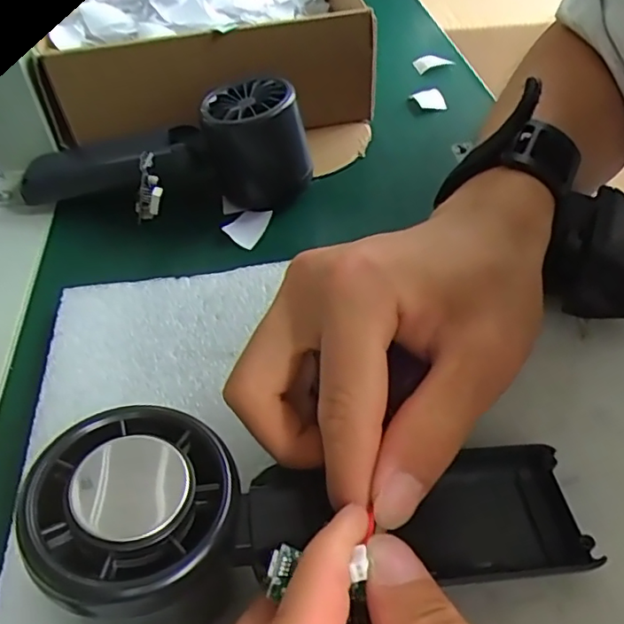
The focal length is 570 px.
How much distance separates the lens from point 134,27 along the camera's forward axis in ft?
1.163

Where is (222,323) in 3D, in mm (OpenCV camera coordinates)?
(-41, 5, 260)

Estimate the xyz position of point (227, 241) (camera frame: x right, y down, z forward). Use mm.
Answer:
(-46, -38, 312)

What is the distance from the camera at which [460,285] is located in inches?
6.60

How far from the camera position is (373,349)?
0.160m

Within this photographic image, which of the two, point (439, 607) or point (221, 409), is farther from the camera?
point (221, 409)

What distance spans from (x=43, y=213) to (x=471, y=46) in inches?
20.40

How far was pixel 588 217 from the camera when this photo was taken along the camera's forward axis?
247mm

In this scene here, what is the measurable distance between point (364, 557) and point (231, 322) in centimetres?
14.2

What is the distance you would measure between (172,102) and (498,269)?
10.59 inches

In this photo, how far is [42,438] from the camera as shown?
22.3cm

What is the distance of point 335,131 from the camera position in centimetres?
38.5

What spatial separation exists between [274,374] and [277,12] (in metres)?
0.335

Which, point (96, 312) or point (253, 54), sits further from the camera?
point (253, 54)

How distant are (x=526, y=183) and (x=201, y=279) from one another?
0.500 feet

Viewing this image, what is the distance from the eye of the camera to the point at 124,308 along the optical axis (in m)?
0.268

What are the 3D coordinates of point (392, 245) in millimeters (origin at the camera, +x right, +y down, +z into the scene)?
(24, -20, 174)

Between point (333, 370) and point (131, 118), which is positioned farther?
point (131, 118)

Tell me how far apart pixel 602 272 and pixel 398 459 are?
0.438 ft

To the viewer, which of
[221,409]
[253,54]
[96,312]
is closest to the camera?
[221,409]

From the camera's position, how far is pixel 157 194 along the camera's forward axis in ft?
1.009

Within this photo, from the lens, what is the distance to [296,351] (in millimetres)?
174

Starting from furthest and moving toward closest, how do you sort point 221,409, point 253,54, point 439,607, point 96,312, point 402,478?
point 253,54 > point 96,312 > point 221,409 > point 402,478 > point 439,607
